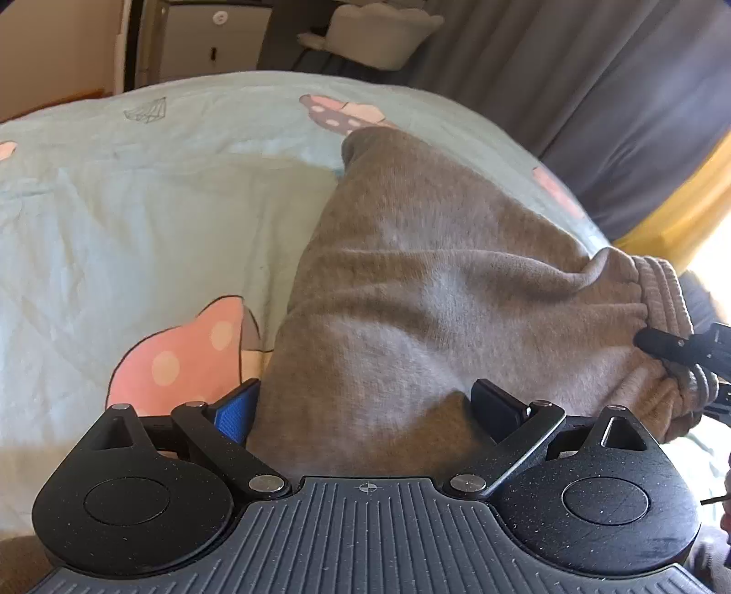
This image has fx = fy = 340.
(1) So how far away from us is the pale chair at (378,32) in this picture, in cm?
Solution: Somewhere near 91.7 cm.
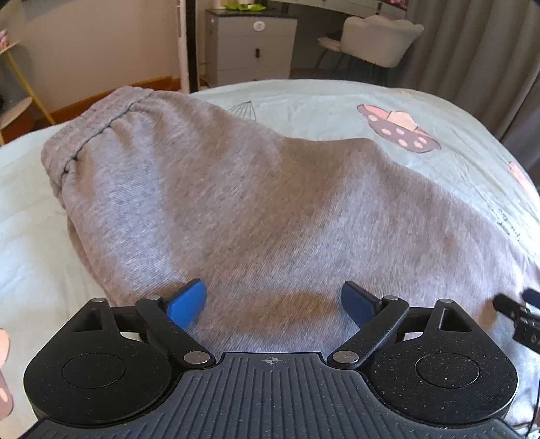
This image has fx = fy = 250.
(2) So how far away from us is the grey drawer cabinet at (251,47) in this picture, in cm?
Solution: Somewhere near 98.0 cm.
